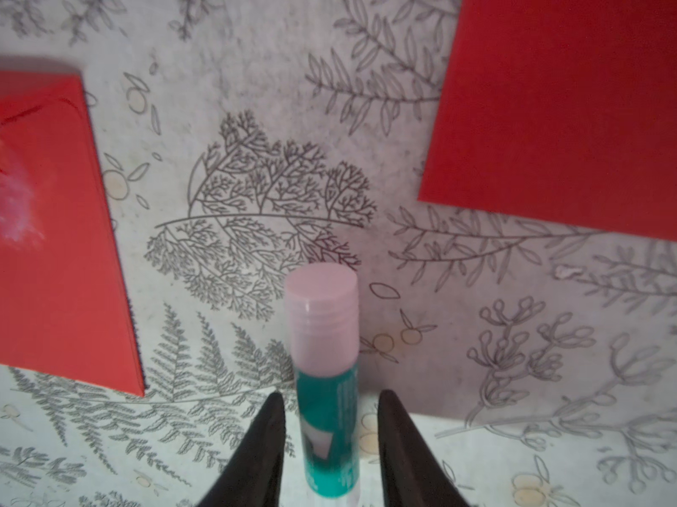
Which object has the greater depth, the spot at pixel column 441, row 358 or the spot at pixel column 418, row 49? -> Of the spot at pixel column 441, row 358 and the spot at pixel column 418, row 49, the one with the larger depth is the spot at pixel column 441, row 358.
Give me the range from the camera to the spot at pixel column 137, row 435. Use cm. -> The spot at pixel column 137, row 435 is at a depth of 12.6 centimeters.
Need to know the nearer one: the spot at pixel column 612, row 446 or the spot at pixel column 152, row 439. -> In the depth comparison of the spot at pixel column 612, row 446 and the spot at pixel column 152, row 439, the closer one is the spot at pixel column 612, row 446.
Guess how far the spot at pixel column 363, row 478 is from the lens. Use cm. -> The spot at pixel column 363, row 478 lies at roughly 12.5 centimeters from the camera.
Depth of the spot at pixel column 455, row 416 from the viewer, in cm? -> The camera sees the spot at pixel column 455, row 416 at a depth of 10.8 centimeters.
